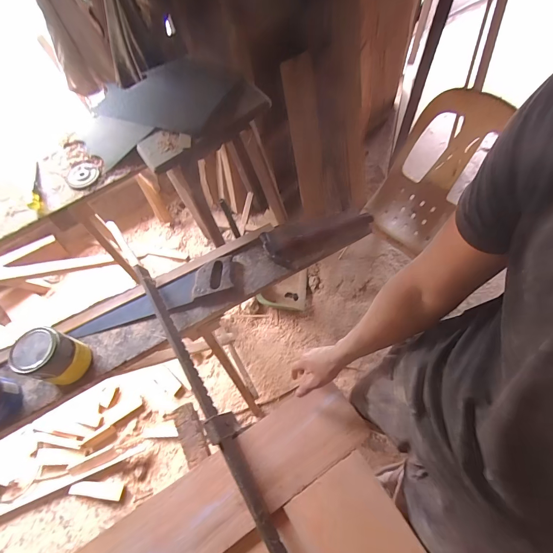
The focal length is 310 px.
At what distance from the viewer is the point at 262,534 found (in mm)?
547

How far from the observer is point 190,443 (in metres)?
0.694

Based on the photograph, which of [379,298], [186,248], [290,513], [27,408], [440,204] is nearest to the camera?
[379,298]

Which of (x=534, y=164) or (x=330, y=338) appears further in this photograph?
(x=330, y=338)

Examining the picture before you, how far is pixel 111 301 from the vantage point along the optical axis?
2.789ft

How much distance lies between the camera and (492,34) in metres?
1.343

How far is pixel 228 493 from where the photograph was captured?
61.2 centimetres

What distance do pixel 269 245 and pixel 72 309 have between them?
4.545 ft

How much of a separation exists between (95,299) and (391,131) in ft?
7.059

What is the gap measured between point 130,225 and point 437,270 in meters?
1.743

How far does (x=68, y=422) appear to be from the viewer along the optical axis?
1281 millimetres

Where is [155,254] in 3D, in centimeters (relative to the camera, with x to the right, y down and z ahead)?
(-66.6, -12.4, 172.9)

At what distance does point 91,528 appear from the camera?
1.153m

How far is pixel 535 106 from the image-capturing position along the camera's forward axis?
214mm

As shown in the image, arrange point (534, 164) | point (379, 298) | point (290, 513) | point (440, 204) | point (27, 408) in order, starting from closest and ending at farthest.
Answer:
point (534, 164) < point (379, 298) < point (290, 513) < point (27, 408) < point (440, 204)

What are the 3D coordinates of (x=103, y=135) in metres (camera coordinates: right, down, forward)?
(-0.541, -0.439, 0.976)

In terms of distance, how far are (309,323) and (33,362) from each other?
3.471 ft

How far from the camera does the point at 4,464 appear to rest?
1.227 meters

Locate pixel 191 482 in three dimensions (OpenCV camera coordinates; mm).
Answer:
(-168, 409, 621)

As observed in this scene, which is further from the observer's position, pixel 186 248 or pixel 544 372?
pixel 186 248

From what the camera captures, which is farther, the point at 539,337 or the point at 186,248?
the point at 186,248

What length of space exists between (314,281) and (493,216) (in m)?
1.328

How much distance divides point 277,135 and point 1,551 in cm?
192.4
